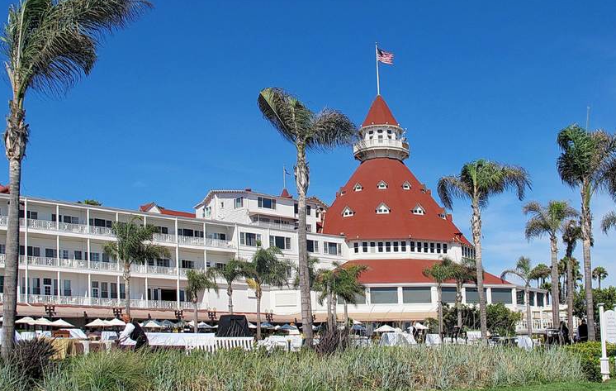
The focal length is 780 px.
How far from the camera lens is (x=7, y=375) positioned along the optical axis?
14145 millimetres

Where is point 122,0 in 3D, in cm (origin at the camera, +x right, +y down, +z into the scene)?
(-471, -496, 1993)

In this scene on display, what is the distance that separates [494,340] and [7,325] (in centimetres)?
2351

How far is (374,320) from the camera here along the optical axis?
77.0 metres

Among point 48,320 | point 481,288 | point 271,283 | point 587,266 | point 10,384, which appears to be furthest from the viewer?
point 271,283

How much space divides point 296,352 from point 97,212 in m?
50.2

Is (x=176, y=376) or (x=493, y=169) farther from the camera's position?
(x=493, y=169)

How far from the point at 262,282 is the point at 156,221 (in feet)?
37.8

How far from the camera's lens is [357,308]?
79279mm

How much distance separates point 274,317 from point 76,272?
1971 cm

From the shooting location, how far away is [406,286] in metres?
79.5

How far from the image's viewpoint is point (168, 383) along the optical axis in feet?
49.0

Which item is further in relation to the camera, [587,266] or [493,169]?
[493,169]

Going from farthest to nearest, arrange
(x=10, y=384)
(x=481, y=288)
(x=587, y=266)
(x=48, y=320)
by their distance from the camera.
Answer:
(x=48, y=320), (x=481, y=288), (x=587, y=266), (x=10, y=384)

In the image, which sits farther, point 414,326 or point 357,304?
point 357,304

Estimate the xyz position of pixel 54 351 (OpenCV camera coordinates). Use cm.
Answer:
(-514, 316, 1587)

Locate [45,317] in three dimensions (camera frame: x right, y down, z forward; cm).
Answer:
(-1915, 893, 5723)

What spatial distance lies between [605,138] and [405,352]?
1947 centimetres

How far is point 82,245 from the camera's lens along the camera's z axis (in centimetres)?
6505

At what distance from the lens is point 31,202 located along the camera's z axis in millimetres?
61130

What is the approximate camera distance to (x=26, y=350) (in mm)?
15255

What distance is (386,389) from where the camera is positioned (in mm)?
16660

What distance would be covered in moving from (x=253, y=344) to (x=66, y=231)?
44.6 metres
